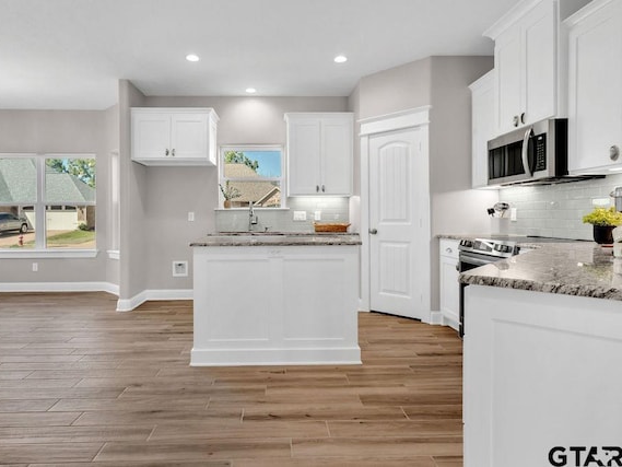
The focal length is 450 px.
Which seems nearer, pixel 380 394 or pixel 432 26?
pixel 380 394

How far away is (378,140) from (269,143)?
66.8 inches

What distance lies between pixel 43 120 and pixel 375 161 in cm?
510

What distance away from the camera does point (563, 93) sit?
3040 mm

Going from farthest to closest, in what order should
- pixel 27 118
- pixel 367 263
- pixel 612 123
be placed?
pixel 27 118, pixel 367 263, pixel 612 123

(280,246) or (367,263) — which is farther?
(367,263)

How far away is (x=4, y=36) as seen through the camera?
4.12 meters

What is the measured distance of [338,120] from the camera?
18.9ft

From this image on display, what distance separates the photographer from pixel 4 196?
22.2 feet

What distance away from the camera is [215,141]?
6.06 metres

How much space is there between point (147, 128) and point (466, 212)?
12.8 ft

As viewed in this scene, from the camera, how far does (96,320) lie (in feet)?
15.9

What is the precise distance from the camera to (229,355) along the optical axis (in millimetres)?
3362

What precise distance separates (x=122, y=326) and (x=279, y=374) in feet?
7.40

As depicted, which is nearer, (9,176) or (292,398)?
(292,398)

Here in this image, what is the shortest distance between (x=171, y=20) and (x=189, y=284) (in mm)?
3479

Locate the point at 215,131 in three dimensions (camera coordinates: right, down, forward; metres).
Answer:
(-1.29, -1.38, 6.03)

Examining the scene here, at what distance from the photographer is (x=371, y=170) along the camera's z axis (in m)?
5.21

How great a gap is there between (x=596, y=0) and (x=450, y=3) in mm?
1132

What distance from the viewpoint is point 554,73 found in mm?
3044

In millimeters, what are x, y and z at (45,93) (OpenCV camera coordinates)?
(-3534, -1861, 5891)

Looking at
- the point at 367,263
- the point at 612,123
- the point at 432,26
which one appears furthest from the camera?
the point at 367,263

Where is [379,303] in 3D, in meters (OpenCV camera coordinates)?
(0.79, 0.80, 5.12)
